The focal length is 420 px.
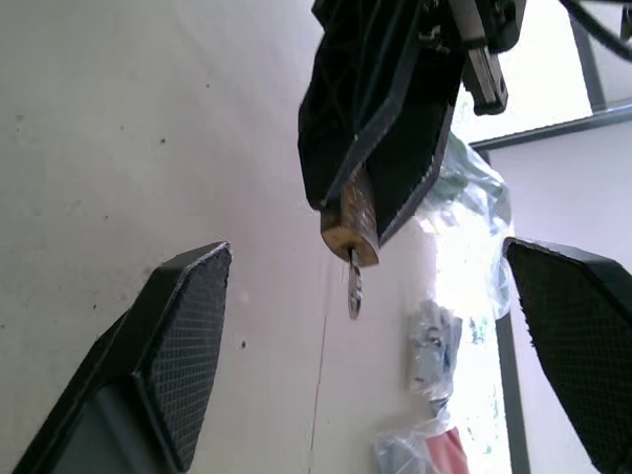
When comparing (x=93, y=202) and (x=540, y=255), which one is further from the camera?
(x=93, y=202)

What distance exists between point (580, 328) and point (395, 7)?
8.1 cm

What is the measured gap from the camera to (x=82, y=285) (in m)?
0.146

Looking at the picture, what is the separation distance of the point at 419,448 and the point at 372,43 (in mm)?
346

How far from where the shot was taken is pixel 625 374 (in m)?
0.064

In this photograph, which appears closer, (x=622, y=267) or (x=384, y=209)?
(x=622, y=267)

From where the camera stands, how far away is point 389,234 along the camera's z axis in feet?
0.411

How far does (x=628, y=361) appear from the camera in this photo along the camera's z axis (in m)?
0.063

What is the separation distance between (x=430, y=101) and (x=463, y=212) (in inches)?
18.32

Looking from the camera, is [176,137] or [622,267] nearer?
[622,267]

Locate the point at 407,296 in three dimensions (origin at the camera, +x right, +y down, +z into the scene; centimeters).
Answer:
(10.9, 7.1, 49.9)

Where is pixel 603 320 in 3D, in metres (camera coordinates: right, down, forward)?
(0.047, 0.014, 0.068)

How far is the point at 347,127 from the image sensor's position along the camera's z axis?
0.317ft

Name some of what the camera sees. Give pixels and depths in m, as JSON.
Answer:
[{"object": "padlock", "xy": [351, 228], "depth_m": 0.106}]

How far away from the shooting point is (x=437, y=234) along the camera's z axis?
0.600m

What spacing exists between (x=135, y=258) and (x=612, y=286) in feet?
0.519

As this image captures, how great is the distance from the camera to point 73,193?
0.148 m

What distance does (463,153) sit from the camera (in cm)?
52.5
